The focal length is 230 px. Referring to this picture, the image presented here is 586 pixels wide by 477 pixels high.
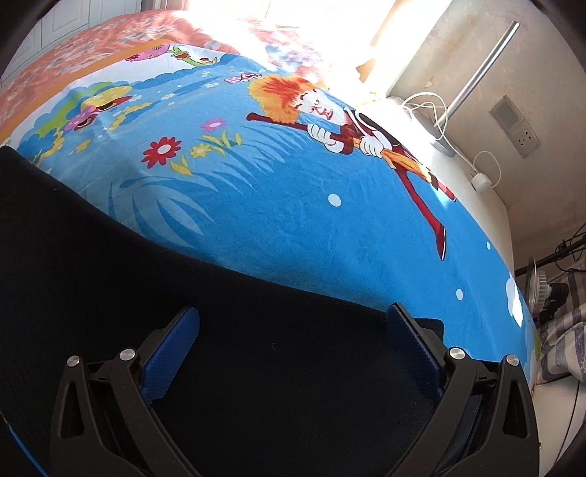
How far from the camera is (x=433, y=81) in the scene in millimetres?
421

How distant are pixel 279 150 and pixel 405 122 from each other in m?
0.392

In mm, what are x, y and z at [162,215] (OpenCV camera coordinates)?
(-89, -18, 134)

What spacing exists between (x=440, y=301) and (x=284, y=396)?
0.541 ft

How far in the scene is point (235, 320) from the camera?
0.104 metres

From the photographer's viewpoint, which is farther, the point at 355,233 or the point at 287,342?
the point at 355,233

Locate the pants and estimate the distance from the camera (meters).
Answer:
[256,367], 0.097 meters

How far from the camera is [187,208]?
14.2cm

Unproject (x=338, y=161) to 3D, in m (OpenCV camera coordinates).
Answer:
(0.044, -0.080, 0.211)

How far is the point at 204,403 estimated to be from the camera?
83 mm

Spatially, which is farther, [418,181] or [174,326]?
[418,181]

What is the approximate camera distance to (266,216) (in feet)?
0.521

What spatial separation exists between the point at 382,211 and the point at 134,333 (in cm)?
21.3

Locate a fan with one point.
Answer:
[538,286]

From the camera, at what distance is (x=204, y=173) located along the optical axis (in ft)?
0.525

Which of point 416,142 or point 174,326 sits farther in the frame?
point 416,142

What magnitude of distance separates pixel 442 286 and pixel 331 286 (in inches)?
4.91

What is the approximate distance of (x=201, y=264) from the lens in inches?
4.24

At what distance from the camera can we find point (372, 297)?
0.154m
